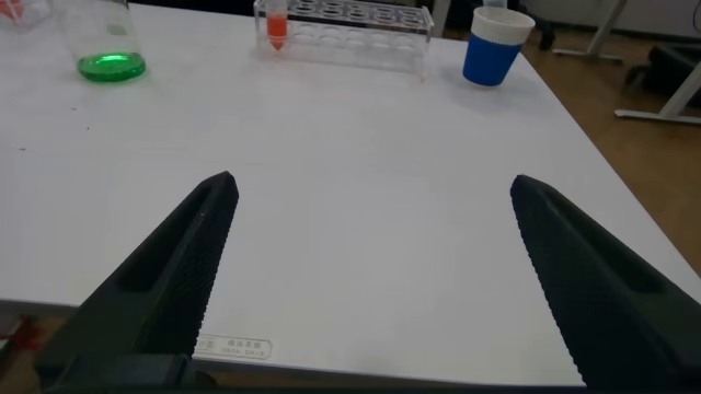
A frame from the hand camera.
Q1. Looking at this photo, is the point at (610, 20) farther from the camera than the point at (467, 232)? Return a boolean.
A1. true

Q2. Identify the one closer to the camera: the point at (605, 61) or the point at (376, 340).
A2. the point at (376, 340)

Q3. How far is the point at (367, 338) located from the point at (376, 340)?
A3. approx. 6 millimetres

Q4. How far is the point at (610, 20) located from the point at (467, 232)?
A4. approx. 3041 millimetres

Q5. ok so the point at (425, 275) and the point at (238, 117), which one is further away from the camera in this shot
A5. the point at (238, 117)

